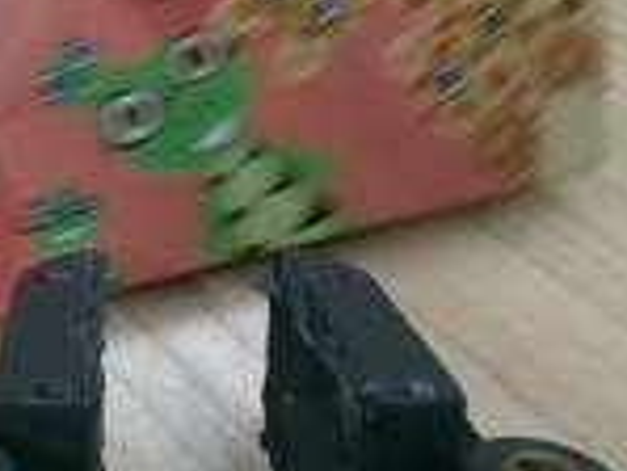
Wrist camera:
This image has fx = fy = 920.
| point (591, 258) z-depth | 14.5 centimetres. |
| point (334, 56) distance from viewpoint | 12.9 centimetres. |
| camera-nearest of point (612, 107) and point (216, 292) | Point (216, 292). |
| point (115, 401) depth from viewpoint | 12.4 centimetres. |
